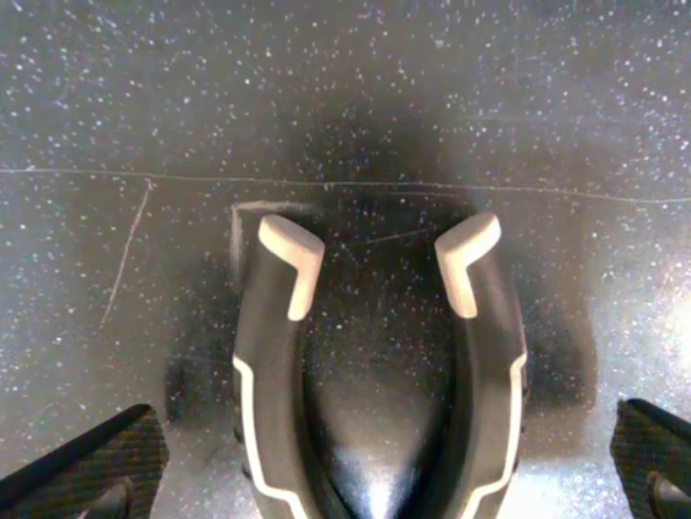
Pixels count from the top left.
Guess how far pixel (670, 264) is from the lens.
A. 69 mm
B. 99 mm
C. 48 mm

B.

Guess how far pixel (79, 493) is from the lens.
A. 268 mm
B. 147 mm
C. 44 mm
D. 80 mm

D.

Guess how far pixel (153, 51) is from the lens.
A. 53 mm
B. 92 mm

B.

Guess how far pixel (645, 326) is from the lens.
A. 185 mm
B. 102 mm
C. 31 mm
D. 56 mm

B.

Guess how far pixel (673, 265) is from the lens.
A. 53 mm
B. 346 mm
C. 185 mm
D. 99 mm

D.

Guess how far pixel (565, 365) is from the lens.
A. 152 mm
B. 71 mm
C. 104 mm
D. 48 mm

C.

